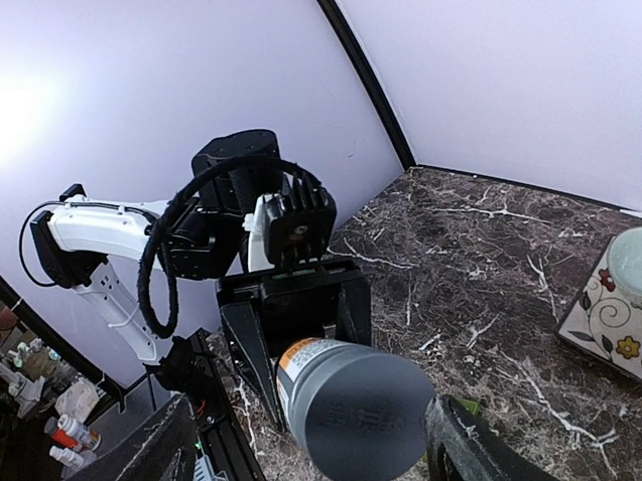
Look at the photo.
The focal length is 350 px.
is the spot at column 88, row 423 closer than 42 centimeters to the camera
No
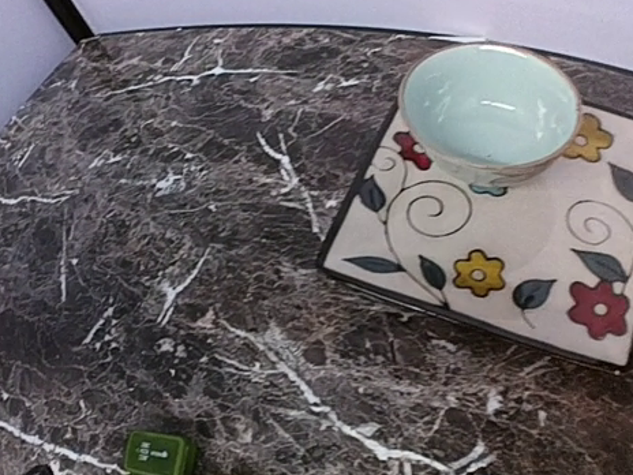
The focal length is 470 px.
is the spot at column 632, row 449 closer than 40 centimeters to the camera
Yes
